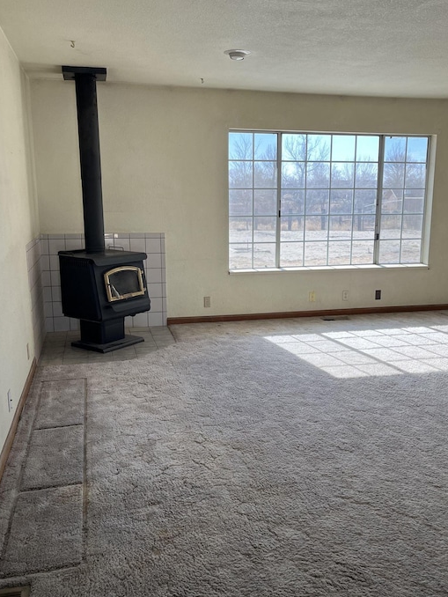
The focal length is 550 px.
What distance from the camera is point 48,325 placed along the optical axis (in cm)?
538

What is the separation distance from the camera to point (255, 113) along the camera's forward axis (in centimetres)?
565

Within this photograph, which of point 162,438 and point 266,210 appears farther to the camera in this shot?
point 266,210

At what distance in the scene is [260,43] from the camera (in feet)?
12.5

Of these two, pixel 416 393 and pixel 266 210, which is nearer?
pixel 416 393

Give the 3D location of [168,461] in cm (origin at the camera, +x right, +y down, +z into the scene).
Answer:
(-29, 84, 280)

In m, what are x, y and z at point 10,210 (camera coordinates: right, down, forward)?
(-1.35, -0.55, 3.53)

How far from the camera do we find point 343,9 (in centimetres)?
308

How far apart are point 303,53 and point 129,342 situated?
9.12 ft

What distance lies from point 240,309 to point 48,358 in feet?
7.17

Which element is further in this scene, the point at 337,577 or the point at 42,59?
the point at 42,59

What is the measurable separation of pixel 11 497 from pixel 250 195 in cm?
410

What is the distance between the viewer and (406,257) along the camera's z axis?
6.40 metres

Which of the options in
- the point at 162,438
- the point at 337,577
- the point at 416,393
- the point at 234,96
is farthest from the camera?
the point at 234,96

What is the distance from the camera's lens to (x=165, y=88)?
213 inches

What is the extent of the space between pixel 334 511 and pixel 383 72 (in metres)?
3.80

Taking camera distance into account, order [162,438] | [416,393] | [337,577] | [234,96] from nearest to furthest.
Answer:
[337,577] < [162,438] < [416,393] < [234,96]

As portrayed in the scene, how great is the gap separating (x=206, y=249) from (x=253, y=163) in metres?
1.04

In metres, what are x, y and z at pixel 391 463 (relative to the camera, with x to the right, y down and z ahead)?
(0.86, 0.85, 2.75)

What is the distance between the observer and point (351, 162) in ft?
19.9

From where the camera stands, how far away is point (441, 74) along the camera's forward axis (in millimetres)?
4747

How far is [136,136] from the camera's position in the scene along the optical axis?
542cm

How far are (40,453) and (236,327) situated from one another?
303 cm
